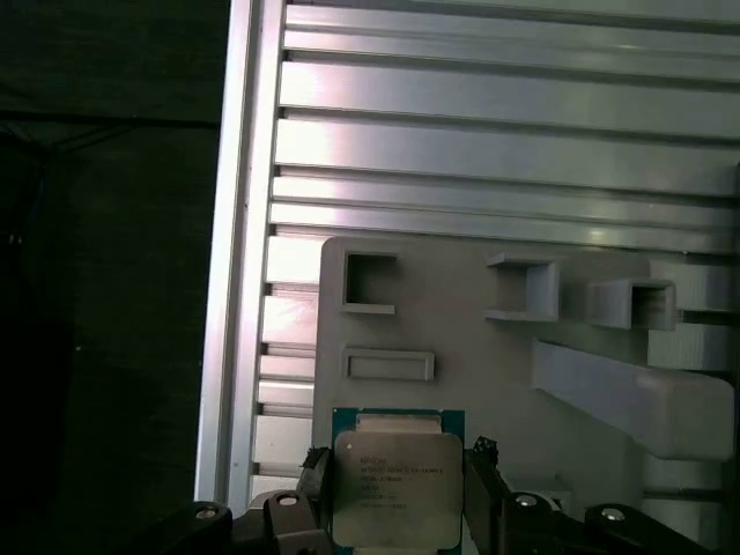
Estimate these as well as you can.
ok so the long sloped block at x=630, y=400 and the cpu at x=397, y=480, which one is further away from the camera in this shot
The long sloped block.
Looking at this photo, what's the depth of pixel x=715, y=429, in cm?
~15.9 cm.
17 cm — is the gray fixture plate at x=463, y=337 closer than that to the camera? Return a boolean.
False
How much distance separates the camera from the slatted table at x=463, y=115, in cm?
~30.9 cm.
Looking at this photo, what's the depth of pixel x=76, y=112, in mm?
~1163 mm.
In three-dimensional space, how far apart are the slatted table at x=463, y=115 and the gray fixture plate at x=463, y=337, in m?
~0.149 m.
